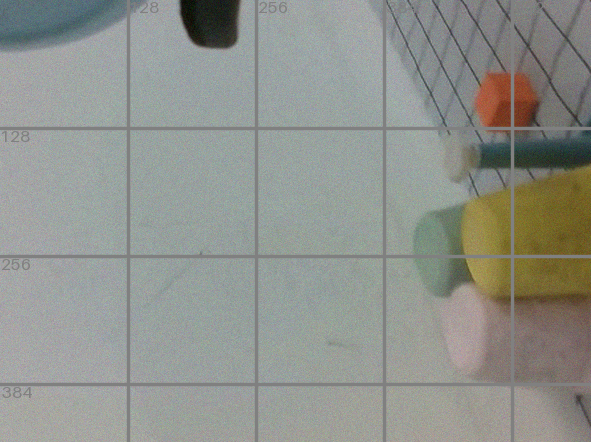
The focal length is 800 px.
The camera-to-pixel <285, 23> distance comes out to 40.2 inches.
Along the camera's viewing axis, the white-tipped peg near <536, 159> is 22.1 inches out.
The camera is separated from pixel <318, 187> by 33.3 inches.
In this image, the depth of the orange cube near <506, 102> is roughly 28.3 inches.
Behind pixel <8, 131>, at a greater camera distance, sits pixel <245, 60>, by 5.4 inches.
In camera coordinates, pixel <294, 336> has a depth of 28.7 inches.
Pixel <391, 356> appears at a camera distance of 28.9 inches.
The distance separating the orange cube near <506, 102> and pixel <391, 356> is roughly 9.8 inches.
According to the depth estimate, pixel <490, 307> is 20.9 inches from the camera.
